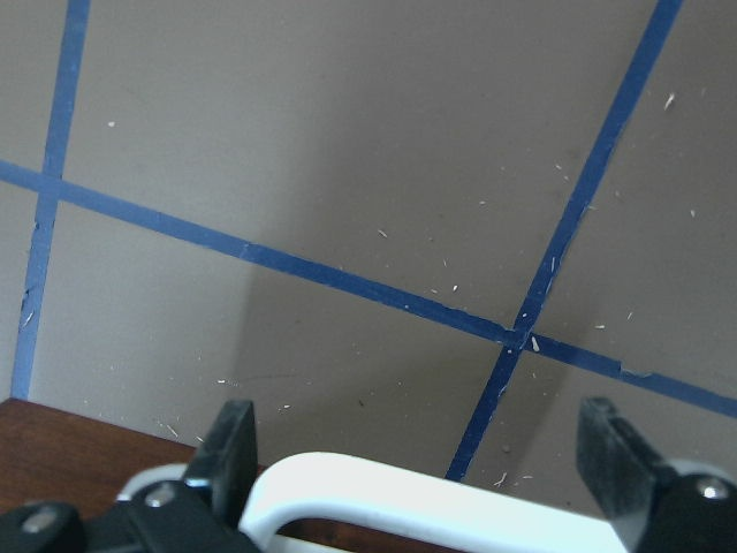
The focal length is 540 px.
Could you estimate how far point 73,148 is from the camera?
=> 10.0 inches
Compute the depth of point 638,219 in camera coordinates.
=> 9.8 inches
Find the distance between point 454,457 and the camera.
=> 11.4 inches
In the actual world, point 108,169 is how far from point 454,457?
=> 9.0 inches
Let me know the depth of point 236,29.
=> 9.3 inches
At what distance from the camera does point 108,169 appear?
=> 10.1 inches
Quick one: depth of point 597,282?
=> 10.2 inches
